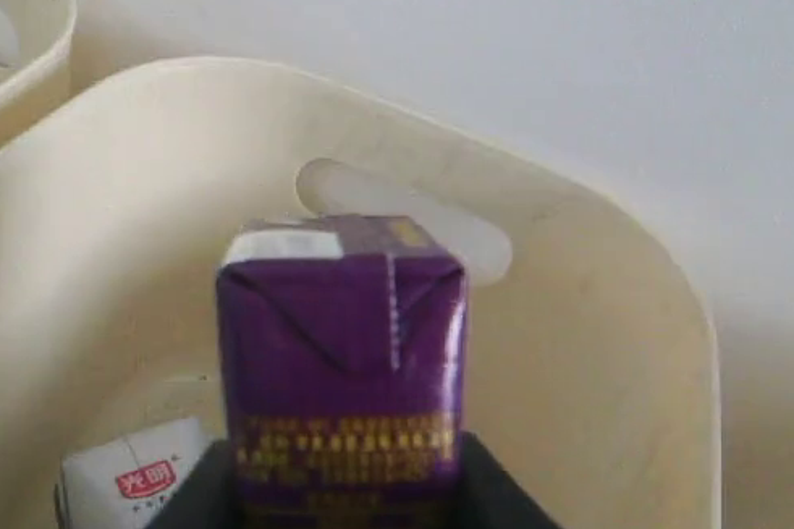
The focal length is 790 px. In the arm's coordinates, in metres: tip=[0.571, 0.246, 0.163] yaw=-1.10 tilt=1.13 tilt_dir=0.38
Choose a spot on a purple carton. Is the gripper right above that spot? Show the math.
Purple carton: pixel (342, 397)
Going straight down, the gripper lands at: (338, 493)
Error right in the image ≈ -0.008 m
Error up in the image ≈ -0.011 m (as if seen from straight overhead; perspective puts the point's pixel above the landing spot)
Image right, in the arm's axes = (cos(yaw), sin(yaw)) = (cos(-1.10), sin(-1.10)) = (0.454, -0.891)
Image up, in the arm's axes = (-sin(yaw), cos(yaw)) = (0.891, 0.454)
Move = error right · image right + error up · image up = -0.008 · (0.454, -0.891) + (-0.011) · (0.891, 0.454) = (-0.013, 0.002) m
New position = tip + move = (0.571, 0.246) + (-0.013, 0.002) = (0.558, 0.248) m
Length of the move = √((-0.013)² + 0.002²) = 0.013 m
Lined up (within 0.02 m)? 0.013 < 0.02, so yes
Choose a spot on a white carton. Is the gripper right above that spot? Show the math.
White carton: pixel (126, 490)
Going straight down, the gripper lands at: (338, 493)
Error right in the image ≈ -0.041 m
Error up in the image ≈ 0.060 m
Image right, in the arm's axes = (cos(yaw), sin(yaw)) = (cos(-1.10), sin(-1.10)) = (0.454, -0.891)
Image up, in the arm's axes = (-sin(yaw), cos(yaw)) = (0.891, 0.454)
Move = error right · image right + error up · image up = -0.041 · (0.454, -0.891) + 0.060 · (0.891, 0.454) = (0.035, 0.064) m
New position = tip + move = (0.571, 0.246) + (0.035, 0.064) = (0.606, 0.310) m
Length of the move = √(0.035² + 0.064²) = 0.073 m
Lined up (within 0.02 m)? 0.073 ≥ 0.02, so no
